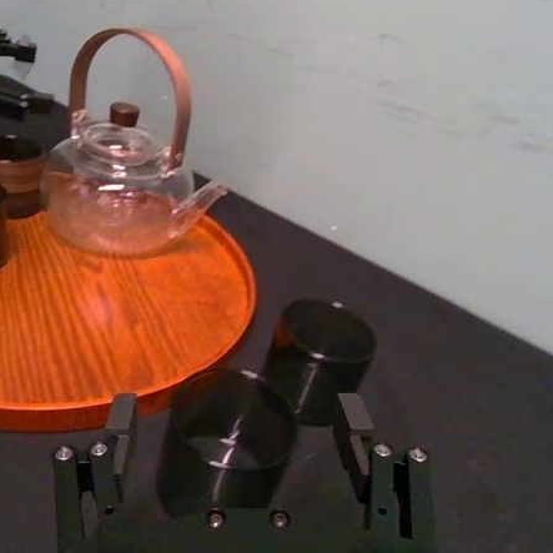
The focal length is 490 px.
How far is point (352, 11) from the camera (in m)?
0.49
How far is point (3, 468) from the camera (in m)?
0.26
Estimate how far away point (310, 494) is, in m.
0.28
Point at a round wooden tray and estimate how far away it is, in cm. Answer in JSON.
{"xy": [30, 346], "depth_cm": 33.2}
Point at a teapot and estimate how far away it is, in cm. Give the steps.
Position in the image: (119, 191)
Edges: (82, 46), (153, 252)
Apparent span = sqrt((153 - 82)**2 + (252 - 46)**2) = 218 px
Actual span ~ 19.0 cm
Distance = focal length * actual span / apparent span = 490 * 19.0 / 218 = 42.7 cm
